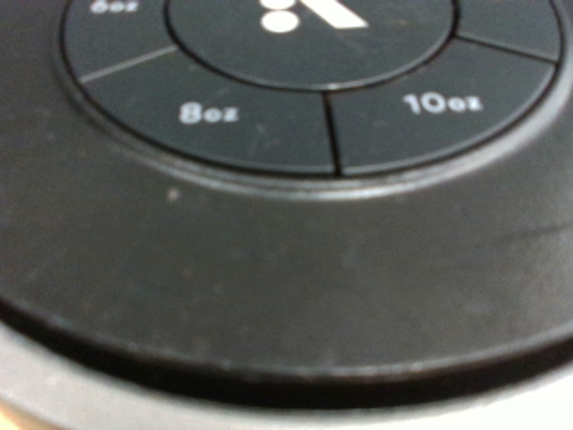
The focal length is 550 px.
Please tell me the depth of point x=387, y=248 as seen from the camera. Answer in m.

0.051 m

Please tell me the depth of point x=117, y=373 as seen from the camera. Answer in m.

0.044 m

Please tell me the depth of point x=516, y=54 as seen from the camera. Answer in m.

0.070 m

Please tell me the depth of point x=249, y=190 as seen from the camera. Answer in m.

0.055 m

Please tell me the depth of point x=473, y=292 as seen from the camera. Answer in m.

0.048 m

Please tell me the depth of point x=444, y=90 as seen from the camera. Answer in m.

0.065 m

